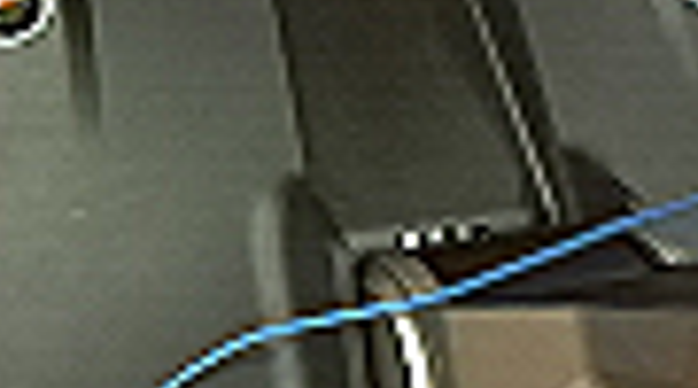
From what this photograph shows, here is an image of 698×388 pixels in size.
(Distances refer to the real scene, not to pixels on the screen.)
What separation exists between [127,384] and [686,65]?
0.477m

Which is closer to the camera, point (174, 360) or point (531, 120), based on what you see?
point (174, 360)

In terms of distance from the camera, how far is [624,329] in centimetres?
27.7

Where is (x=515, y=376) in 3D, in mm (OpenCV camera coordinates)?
(71, 78, 324)

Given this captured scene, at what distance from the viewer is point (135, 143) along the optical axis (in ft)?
1.363

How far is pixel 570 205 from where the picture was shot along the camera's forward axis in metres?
0.516

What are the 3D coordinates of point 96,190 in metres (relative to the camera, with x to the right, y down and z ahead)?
(-0.148, -0.002, 0.403)

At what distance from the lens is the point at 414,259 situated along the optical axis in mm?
385

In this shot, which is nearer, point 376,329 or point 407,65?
point 376,329

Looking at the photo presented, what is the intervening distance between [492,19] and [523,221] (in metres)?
0.160

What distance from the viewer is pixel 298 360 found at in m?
0.398

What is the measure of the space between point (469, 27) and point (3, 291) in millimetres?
383

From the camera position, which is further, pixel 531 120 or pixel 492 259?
pixel 531 120

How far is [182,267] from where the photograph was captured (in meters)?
0.407

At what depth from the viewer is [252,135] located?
437mm

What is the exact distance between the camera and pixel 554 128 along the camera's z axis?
524mm

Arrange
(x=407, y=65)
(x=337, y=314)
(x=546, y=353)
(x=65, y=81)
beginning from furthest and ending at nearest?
(x=407, y=65) → (x=65, y=81) → (x=337, y=314) → (x=546, y=353)

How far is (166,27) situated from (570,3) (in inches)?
12.25

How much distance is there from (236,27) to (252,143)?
0.080 m

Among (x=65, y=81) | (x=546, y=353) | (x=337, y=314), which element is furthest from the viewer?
(x=65, y=81)

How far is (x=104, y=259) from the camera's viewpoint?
397 mm

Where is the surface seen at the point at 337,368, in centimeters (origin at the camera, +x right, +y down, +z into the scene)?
(-0.7, 9.3, 38.9)

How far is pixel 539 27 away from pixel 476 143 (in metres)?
0.102
